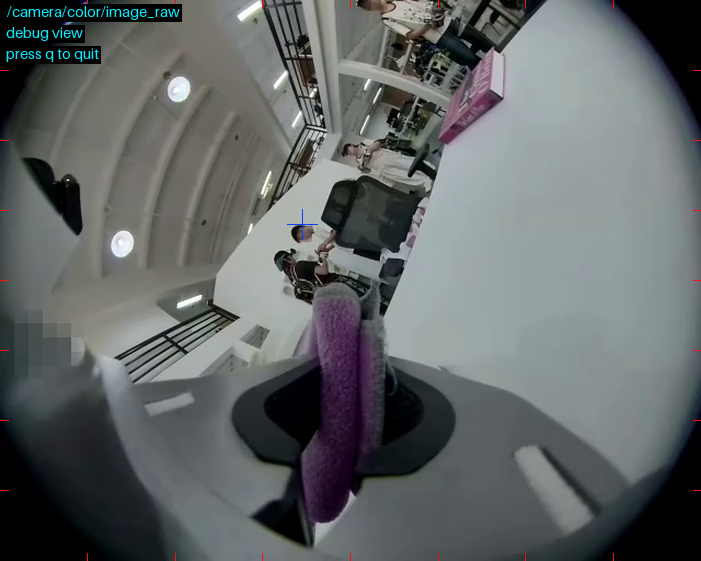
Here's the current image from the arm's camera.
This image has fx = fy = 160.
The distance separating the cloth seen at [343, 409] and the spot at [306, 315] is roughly 350 centimeters.
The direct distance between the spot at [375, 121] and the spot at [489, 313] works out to 776 centimeters.
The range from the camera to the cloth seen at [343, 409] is 7 centimeters.
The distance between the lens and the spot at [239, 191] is 558 centimeters.
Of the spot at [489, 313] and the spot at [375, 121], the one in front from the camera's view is the spot at [489, 313].
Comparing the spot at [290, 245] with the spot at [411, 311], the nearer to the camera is the spot at [411, 311].
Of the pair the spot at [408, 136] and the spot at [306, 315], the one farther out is the spot at [408, 136].
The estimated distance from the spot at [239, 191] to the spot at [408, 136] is 687 centimeters.
